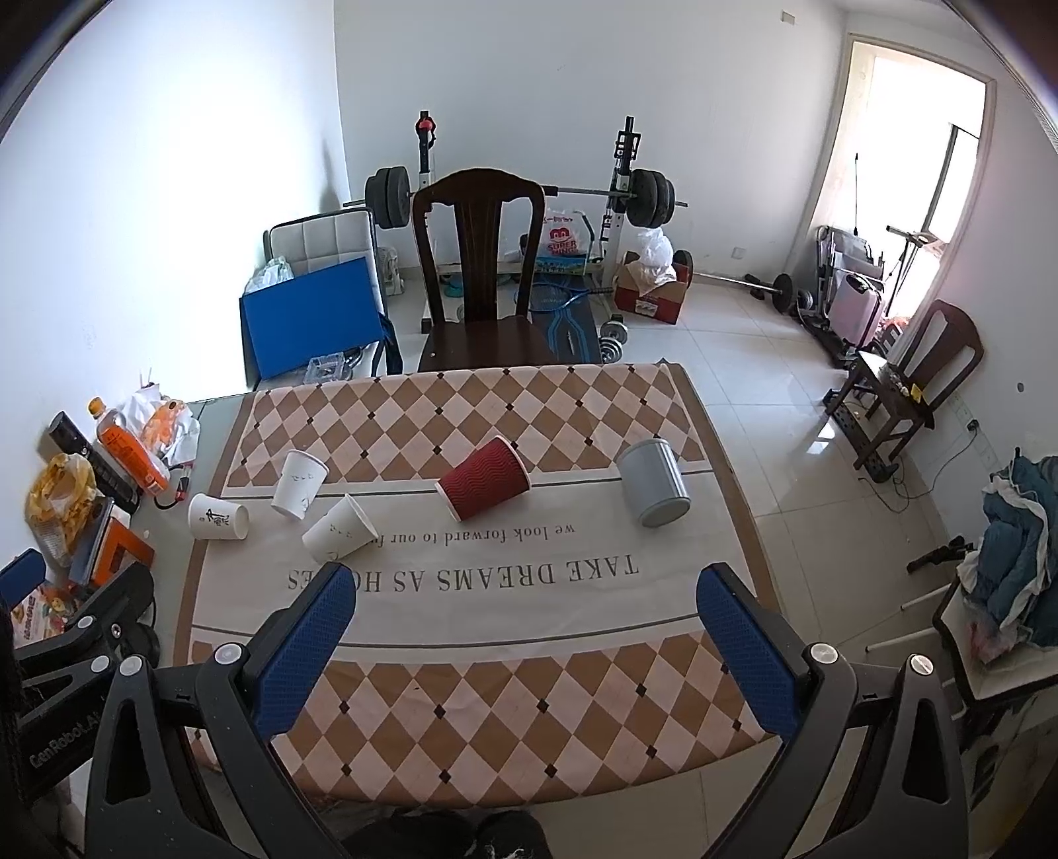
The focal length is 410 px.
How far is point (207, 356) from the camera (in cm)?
84.3
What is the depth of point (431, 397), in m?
0.695
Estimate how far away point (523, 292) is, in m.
1.342
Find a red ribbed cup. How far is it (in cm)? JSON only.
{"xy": [485, 476], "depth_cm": 51.8}
